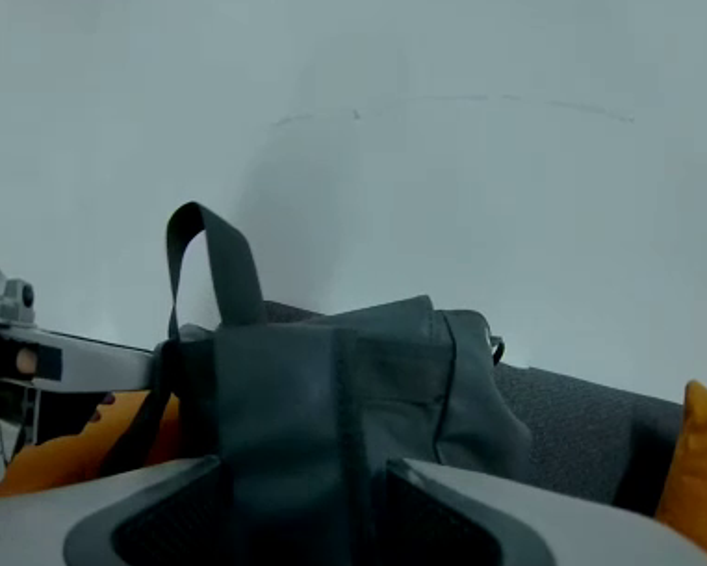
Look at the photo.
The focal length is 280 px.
The camera sees the spot at (383, 141) at a depth of 35.3 centimetres.
Along the optical axis, the spot at (95, 210) is offset behind the spot at (433, 93) by 29.0 centimetres.
The camera is separated from the spot at (218, 184) by 46.0 centimetres.
From the look of it, the spot at (513, 310) is 31.7 centimetres from the camera.
The spot at (221, 121) sits 44.5 centimetres from the camera.
Along the camera's viewing axis, the spot at (294, 188) is 40.9 centimetres out.
